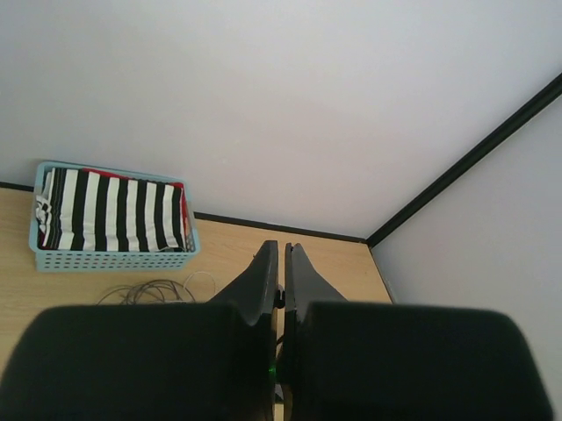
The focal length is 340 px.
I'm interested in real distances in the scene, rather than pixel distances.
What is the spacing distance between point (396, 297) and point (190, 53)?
949mm

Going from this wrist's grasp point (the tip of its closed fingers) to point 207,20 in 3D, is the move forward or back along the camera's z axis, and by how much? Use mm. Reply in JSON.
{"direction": "forward", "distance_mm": 399}

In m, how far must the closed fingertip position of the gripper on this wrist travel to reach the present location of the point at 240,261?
0.730

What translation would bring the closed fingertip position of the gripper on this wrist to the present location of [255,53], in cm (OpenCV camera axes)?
(-4.1, -30.0, 45.9)

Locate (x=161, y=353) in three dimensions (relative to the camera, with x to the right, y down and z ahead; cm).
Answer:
(-1.1, 1.3, 3.1)

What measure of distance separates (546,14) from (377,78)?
351 millimetres

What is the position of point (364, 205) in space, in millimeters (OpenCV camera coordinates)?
(261, -18, 1084)

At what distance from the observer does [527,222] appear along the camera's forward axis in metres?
0.845

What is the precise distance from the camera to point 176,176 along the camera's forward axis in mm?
803

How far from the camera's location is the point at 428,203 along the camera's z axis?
108.7 centimetres

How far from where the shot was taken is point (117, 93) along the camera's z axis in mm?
609

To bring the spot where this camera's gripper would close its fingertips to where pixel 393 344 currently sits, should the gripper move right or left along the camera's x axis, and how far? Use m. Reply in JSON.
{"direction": "right", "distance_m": 0.017}

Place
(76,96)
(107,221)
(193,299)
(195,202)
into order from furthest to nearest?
(195,202)
(193,299)
(107,221)
(76,96)

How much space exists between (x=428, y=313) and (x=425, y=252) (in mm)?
1129

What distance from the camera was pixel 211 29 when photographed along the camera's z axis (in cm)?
56.0

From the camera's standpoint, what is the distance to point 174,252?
2.253 ft

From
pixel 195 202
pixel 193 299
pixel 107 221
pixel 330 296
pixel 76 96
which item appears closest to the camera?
pixel 330 296

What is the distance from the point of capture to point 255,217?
3.294 feet

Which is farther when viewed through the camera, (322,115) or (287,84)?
(322,115)

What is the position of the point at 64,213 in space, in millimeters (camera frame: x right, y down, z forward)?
(-406, 4, 637)

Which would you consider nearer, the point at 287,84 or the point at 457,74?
the point at 287,84

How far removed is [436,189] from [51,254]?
99.9 cm

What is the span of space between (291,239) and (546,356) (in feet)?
2.200

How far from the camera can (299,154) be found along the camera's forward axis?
83.9 centimetres

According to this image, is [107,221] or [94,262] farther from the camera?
[107,221]

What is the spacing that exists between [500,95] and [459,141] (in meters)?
0.148

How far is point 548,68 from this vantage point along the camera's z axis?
795 millimetres
